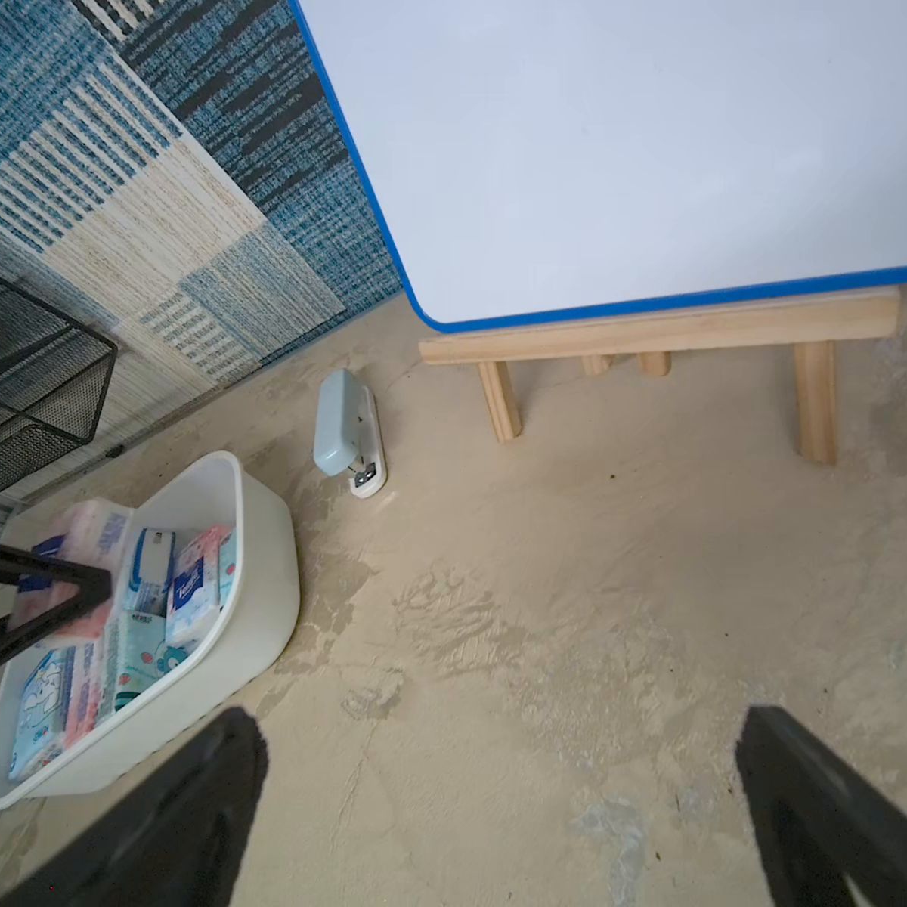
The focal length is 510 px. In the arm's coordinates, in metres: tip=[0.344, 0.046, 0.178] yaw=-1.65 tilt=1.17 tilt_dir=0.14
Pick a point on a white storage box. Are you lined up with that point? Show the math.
White storage box: pixel (208, 496)
Going straight down, the gripper lands at: (683, 809)
Error right in the image ≈ -0.324 m
Error up in the image ≈ 0.203 m
Image right, in the arm's axes = (cos(yaw), sin(yaw)) = (cos(-1.65), sin(-1.65)) = (-0.079, -0.997)
Image up, in the arm's axes = (-sin(yaw), cos(yaw)) = (0.997, -0.079)
Move = error right · image right + error up · image up = -0.324 · (-0.079, -0.997) + 0.203 · (0.997, -0.079) = (0.228, 0.307) m
New position = tip + move = (0.344, 0.046) + (0.228, 0.307) = (0.572, 0.353) m
Distance to move = √(0.228² + 0.307²) = 0.382 m
Lined up (within 0.02 m)? 0.382 ≥ 0.02, so no
